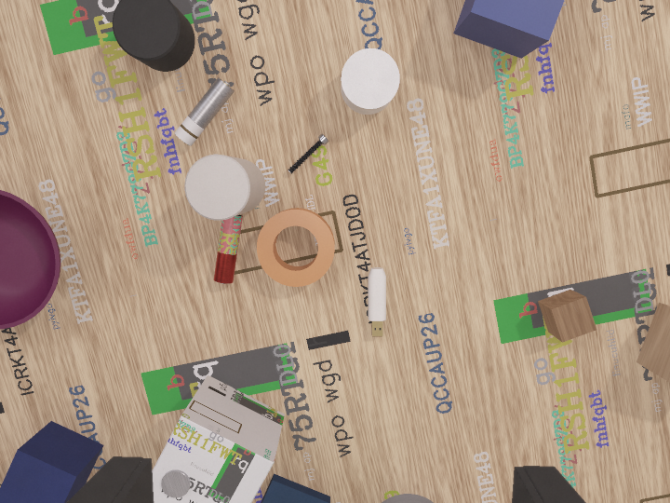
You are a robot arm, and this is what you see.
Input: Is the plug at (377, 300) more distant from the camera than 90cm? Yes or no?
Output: No
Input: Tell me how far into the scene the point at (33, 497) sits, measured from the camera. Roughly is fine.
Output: 38cm
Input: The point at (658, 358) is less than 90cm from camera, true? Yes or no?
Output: Yes
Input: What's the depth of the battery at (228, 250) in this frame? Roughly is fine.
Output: 38cm
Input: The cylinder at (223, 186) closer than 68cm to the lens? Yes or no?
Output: Yes
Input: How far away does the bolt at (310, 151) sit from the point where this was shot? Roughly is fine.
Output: 38cm
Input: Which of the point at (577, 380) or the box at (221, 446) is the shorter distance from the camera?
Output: The box at (221, 446)
